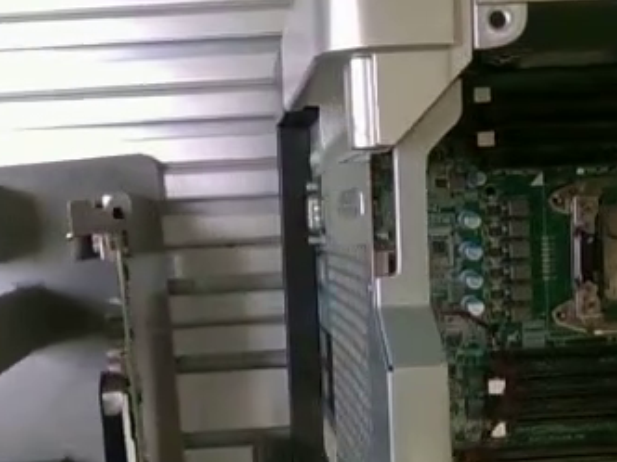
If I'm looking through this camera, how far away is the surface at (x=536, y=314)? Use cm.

36.8 cm

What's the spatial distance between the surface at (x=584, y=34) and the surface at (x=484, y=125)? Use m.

0.078 m

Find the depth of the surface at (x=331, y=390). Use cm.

32.1 cm

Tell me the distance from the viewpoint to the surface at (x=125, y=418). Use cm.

28.3 cm

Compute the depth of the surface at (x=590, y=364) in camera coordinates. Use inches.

14.6 in

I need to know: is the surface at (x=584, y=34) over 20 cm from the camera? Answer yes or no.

yes

